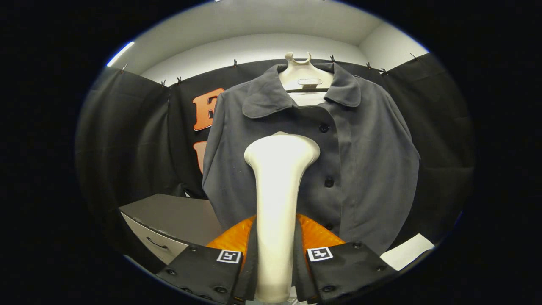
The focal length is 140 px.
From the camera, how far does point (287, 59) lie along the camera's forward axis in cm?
26.6

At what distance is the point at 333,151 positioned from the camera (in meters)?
0.212

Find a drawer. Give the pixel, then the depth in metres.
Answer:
(169, 224), 0.290 metres

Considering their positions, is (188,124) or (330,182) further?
(188,124)

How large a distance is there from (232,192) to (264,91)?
0.730 feet

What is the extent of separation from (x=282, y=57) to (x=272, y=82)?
1.095 meters

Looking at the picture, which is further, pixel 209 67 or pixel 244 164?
pixel 209 67

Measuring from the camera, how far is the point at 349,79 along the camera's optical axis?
0.713ft

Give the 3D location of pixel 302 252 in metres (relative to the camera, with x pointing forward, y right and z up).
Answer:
(0.068, 0.018, -0.069)

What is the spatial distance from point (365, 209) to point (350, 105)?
0.228m

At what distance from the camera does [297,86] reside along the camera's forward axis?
0.257 meters

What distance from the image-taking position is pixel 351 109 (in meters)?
0.221

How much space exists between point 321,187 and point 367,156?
0.364 feet

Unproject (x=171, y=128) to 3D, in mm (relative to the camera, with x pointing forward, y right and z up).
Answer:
(957, -913, 306)

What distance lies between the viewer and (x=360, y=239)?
200 mm

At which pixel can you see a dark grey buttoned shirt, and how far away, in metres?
[368, 161], 0.215 metres

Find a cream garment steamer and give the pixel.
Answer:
(277, 203)

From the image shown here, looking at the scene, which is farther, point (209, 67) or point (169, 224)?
point (209, 67)

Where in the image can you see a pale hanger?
(298, 70)

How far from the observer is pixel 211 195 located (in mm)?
197

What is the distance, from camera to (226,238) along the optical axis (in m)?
0.086
